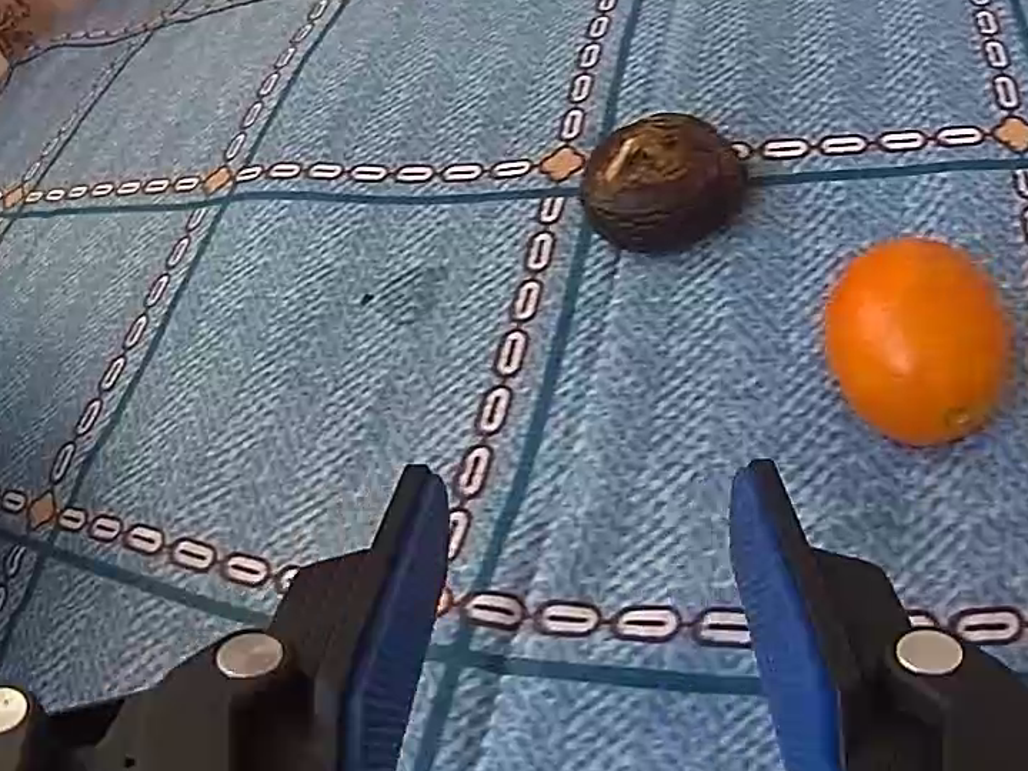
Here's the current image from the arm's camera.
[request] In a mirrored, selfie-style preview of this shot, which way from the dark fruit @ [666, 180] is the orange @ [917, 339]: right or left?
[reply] left
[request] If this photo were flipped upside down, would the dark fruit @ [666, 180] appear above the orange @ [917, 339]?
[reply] no
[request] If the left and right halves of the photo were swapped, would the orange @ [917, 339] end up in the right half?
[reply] no
